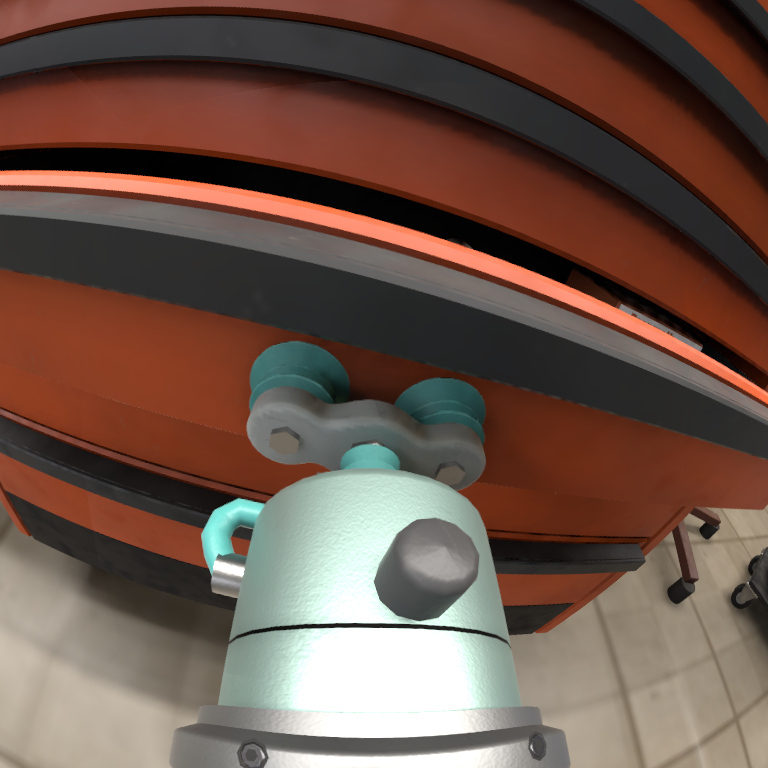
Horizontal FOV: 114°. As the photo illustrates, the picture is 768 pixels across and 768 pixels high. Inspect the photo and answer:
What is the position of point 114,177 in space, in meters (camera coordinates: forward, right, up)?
(0.086, -0.082, 0.063)

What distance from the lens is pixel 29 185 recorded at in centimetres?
7.7

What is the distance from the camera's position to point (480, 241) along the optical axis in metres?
0.518

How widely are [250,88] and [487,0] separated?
0.352 ft

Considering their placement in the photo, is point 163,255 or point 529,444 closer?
point 163,255

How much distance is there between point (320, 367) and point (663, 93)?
0.675ft

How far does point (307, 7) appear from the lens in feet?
0.335

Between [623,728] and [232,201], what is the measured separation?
0.923 metres

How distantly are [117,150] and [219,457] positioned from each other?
413 mm

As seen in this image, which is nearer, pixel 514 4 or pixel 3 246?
pixel 3 246

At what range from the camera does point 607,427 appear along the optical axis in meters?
0.137

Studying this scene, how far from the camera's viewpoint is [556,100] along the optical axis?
12.7 centimetres

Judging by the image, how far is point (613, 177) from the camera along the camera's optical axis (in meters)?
0.122

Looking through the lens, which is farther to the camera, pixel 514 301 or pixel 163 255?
pixel 514 301

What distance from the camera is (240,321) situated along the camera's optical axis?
0.110m

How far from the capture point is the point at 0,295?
0.096 metres

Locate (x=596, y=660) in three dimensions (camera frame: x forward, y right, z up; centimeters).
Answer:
(55.7, 42.8, -55.7)

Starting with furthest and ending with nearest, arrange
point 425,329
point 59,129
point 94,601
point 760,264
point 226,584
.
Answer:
point 94,601, point 760,264, point 59,129, point 425,329, point 226,584

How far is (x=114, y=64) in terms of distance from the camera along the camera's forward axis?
10.4 centimetres

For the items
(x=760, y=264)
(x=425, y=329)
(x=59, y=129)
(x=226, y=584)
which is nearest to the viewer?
(x=226, y=584)

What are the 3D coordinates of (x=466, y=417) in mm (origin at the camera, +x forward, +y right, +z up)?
(114, 25, -10)

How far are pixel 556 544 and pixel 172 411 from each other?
0.317 meters
